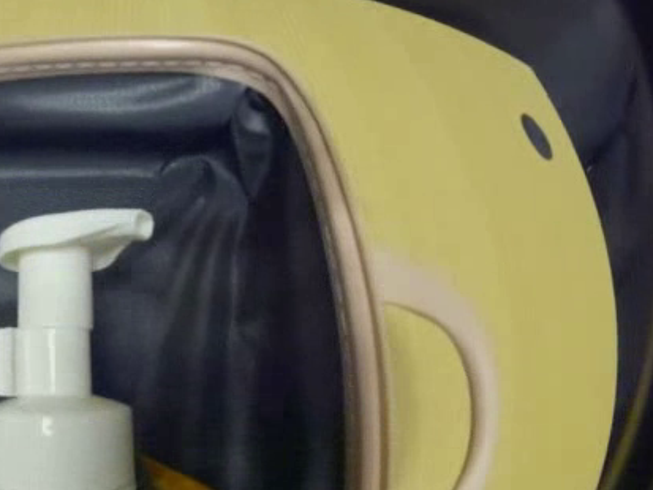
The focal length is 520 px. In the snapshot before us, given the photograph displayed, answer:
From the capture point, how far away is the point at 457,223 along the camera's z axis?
0.32m

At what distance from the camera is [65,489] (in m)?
0.09

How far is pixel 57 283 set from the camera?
0.342 ft

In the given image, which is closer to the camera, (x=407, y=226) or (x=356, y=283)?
(x=356, y=283)

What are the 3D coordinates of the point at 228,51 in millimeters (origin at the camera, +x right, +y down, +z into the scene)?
(-38, -105, 234)

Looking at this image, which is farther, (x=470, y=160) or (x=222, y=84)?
(x=470, y=160)

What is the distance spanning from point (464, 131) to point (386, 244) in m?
0.14

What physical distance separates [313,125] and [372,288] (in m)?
0.08

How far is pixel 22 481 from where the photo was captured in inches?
3.29

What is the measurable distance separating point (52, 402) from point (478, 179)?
1.019 feet

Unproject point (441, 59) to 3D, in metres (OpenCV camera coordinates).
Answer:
(0.114, -0.166, 0.407)

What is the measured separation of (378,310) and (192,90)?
143mm

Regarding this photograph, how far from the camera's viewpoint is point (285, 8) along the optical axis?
379 mm

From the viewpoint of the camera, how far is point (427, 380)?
0.26 m

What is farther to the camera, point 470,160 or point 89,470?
point 470,160

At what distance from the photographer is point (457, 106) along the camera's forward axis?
1.237ft

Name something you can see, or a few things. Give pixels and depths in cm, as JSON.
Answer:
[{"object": "light wooden table", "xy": [467, 185], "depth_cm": 33.6}]

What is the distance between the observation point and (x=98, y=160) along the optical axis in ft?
0.81
